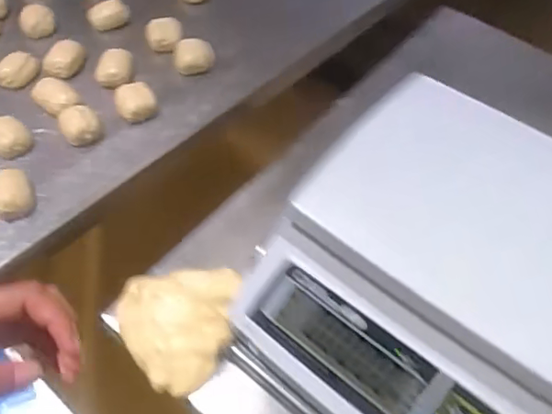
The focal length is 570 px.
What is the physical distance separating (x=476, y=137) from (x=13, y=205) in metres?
0.498

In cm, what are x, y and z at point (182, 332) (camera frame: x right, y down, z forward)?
(-7.8, 10.4, 47.0)

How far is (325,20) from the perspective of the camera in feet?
4.577

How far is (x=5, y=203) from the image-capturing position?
0.635m

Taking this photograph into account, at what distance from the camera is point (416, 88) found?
1.486 feet

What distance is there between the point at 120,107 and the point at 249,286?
38.1 centimetres

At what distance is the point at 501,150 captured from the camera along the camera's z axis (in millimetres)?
450

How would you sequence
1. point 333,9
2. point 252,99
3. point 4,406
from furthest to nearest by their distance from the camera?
point 333,9 → point 252,99 → point 4,406

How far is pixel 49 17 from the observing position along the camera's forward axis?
815 mm

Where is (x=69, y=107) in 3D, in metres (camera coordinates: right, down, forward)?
(-0.264, -0.127, 0.708)

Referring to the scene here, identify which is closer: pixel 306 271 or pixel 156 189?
pixel 306 271

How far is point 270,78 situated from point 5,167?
14.36 inches

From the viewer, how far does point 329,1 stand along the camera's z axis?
1360 mm

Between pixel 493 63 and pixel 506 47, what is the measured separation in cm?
2.3

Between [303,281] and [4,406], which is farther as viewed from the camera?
[4,406]

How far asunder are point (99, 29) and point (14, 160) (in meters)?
0.277

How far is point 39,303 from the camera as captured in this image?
12.13 inches

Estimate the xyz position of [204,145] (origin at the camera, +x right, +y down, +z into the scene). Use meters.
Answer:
(-0.090, -0.077, 0.706)

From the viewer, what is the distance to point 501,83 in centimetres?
66.7

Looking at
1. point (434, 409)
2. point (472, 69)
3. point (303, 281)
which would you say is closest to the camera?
point (434, 409)

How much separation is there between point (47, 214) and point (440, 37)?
0.506m

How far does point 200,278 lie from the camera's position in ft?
1.656
